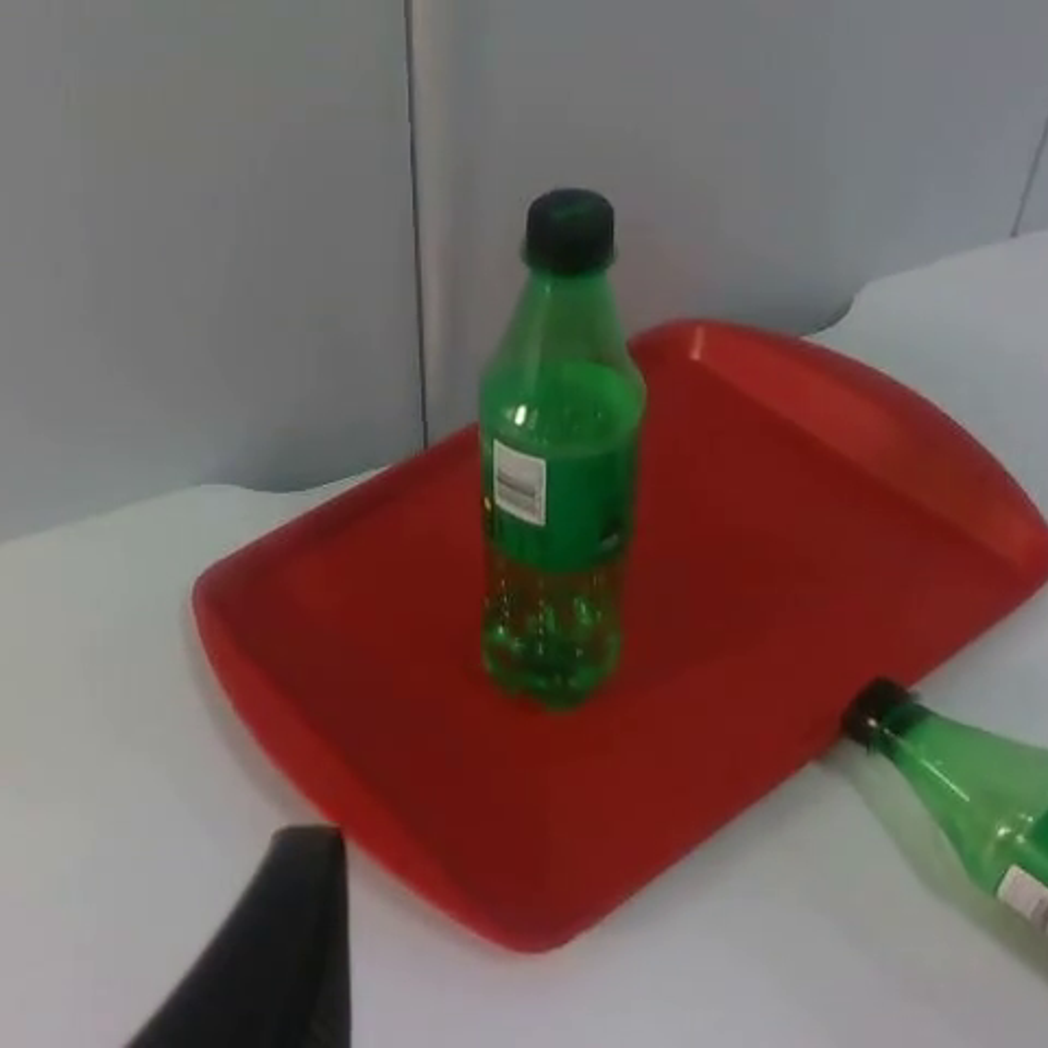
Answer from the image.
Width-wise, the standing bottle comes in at 5.8 cm.
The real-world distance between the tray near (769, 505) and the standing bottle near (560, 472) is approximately 23.6 cm.
